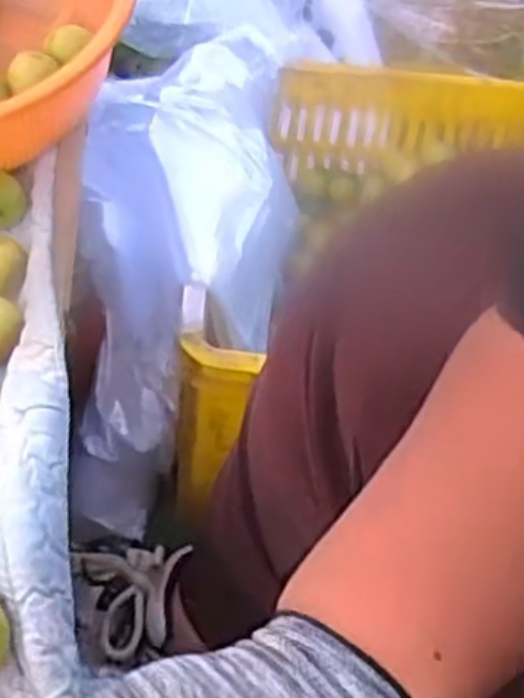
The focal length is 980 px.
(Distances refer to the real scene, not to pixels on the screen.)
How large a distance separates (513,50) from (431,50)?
0.14m

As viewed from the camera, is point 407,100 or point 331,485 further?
point 407,100

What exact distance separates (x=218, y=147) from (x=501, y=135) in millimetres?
281

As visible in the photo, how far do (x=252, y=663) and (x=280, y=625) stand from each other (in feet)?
0.07

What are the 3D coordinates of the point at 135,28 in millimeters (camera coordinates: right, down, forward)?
(-129, -327, 963)

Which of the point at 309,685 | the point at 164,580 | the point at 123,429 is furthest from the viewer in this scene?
the point at 123,429

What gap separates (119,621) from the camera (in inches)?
28.16

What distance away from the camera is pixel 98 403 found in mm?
814

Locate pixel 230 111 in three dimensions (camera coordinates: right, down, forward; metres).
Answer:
(-0.026, -0.198, 0.799)

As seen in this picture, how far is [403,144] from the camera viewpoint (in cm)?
91.6

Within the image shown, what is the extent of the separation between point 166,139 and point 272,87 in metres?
0.18

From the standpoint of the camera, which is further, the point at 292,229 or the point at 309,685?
the point at 292,229

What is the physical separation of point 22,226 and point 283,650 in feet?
1.17

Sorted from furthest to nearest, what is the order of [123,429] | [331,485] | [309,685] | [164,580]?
1. [123,429]
2. [164,580]
3. [331,485]
4. [309,685]

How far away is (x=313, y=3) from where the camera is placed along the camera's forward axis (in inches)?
46.00

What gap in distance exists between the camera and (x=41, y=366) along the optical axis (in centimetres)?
50.7

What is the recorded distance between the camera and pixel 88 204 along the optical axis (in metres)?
0.74

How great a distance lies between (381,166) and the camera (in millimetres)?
922

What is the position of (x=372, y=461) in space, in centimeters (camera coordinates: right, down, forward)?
(5.3, 5.4, 49.3)

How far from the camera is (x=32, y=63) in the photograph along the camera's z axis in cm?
62.6

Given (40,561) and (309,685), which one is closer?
(309,685)

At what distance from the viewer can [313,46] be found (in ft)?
3.90

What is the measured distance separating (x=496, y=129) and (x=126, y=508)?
1.548ft
